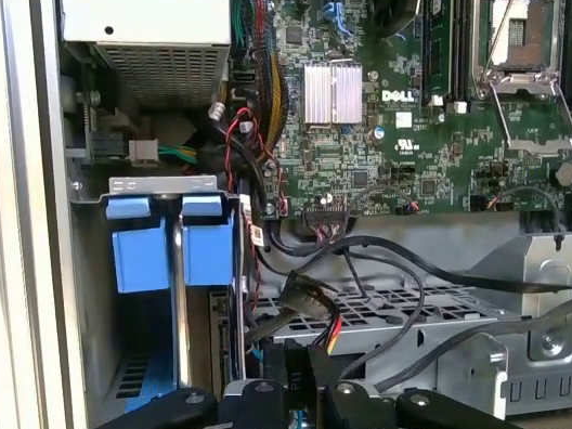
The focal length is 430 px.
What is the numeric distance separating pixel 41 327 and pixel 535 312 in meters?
0.356

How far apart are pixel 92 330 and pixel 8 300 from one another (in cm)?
16.7

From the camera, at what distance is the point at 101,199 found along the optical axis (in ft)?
0.564

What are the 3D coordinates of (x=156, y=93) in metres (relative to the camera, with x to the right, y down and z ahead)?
(-0.077, -0.072, 0.253)

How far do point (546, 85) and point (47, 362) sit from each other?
0.456 m

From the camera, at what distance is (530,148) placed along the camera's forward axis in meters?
0.327

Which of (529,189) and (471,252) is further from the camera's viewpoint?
(471,252)

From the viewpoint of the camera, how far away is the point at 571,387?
294 mm

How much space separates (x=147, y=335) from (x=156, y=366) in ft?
0.200

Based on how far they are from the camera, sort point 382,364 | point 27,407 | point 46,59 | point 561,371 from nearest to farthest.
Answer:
point 46,59, point 382,364, point 561,371, point 27,407

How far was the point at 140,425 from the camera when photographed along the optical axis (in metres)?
0.093

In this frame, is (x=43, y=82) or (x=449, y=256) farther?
(x=449, y=256)

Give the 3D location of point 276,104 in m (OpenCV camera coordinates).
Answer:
(-0.006, -0.064, 0.254)

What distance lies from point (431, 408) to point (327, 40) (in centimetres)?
28.0

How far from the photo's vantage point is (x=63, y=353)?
16.5 cm

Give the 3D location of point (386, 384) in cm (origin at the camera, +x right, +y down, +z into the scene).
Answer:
(5.9, 10.1, 25.2)

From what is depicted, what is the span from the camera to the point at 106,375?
22.1cm

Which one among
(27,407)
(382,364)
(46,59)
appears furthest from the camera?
(27,407)

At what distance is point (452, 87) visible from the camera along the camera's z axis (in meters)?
0.334

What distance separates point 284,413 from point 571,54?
15.42 inches

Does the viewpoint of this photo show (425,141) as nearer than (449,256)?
Yes

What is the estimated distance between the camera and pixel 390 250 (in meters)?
0.355

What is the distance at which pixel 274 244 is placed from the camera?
32.4cm
